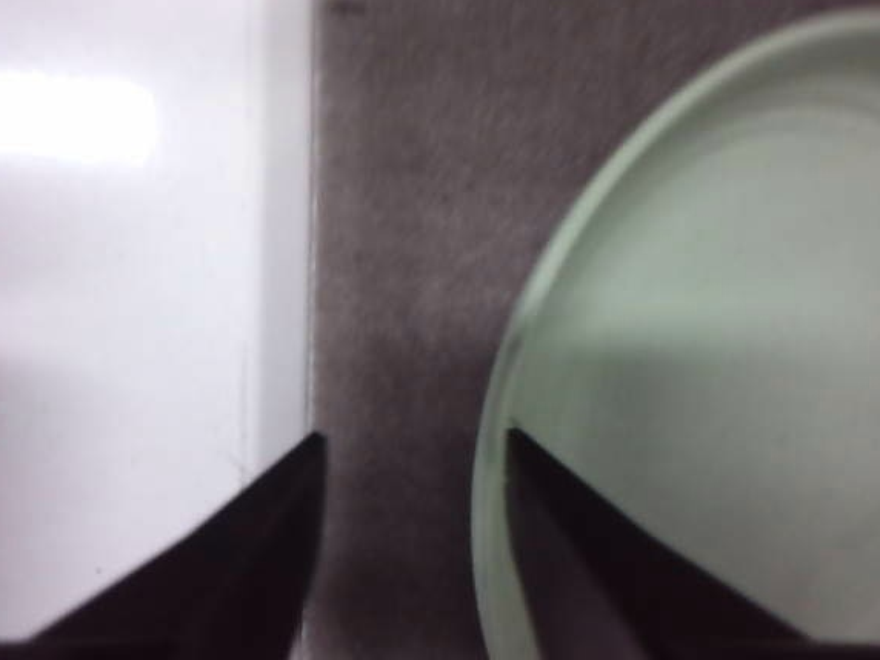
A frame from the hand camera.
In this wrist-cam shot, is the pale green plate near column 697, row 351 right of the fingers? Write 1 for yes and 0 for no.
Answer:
1
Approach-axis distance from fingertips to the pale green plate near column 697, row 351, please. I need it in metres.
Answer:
Approximately 0.076 m.
